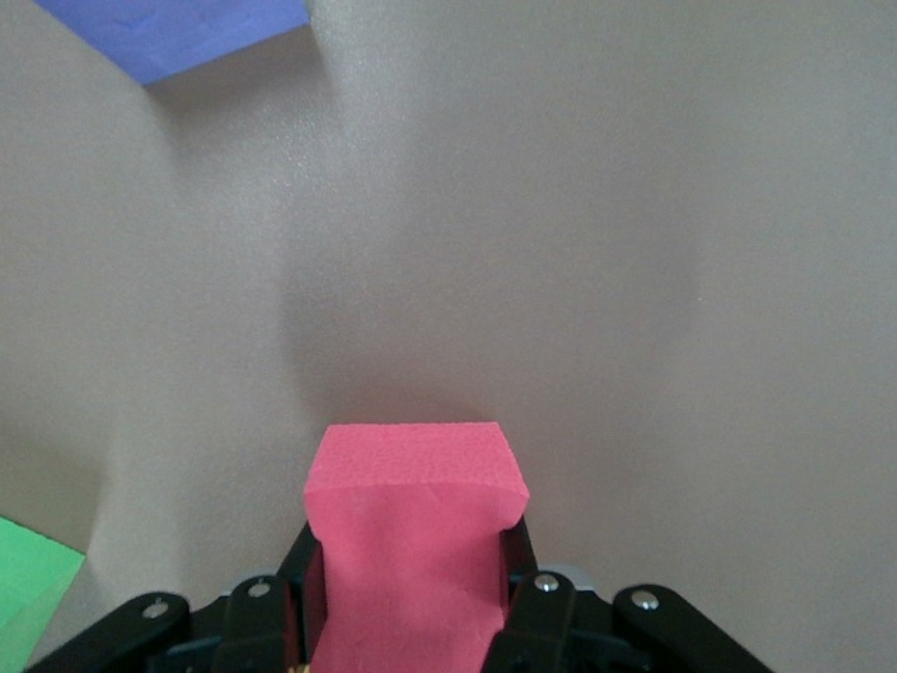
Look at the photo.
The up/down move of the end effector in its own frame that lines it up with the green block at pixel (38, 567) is 14 mm down.
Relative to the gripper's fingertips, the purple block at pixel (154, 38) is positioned 75 mm to the left, 147 mm up and 10 mm forward.
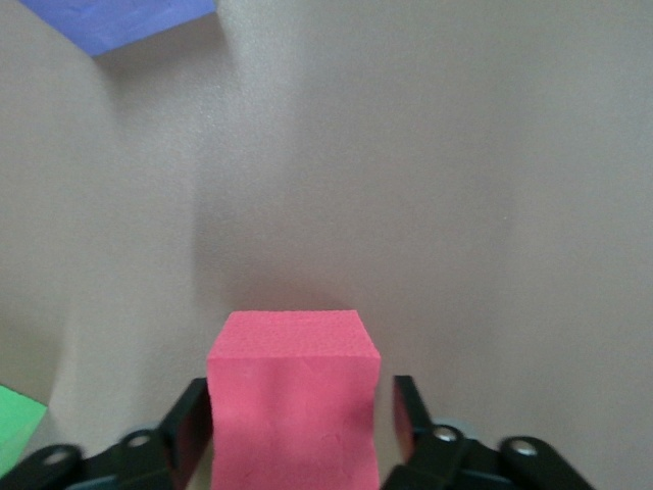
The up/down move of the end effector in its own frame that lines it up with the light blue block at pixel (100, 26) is 147 mm up.
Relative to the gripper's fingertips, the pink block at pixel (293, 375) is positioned 1 mm to the left, 21 mm up and 30 mm back.
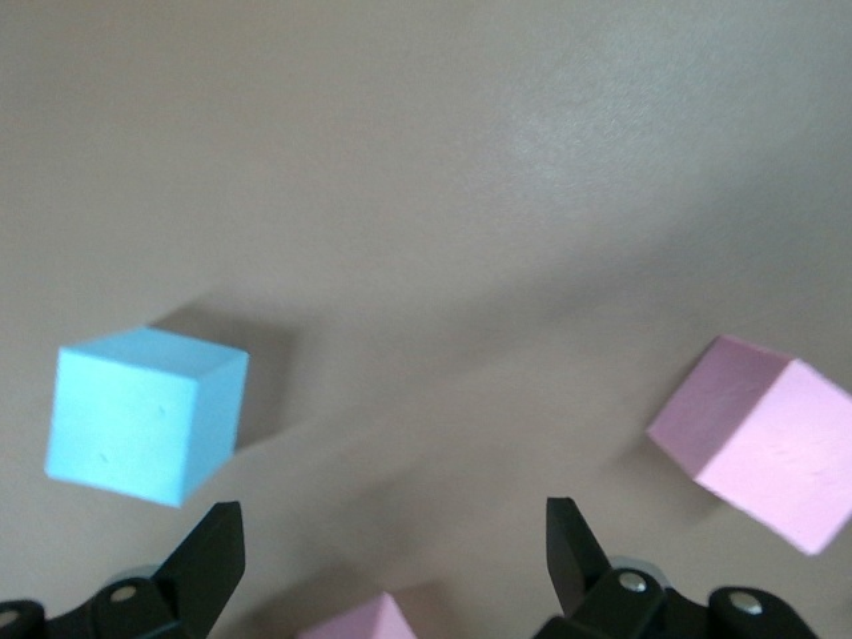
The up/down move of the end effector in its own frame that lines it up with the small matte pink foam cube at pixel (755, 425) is 11 mm up.
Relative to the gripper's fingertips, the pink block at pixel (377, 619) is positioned 16 mm to the left, 113 mm down and 100 mm forward.
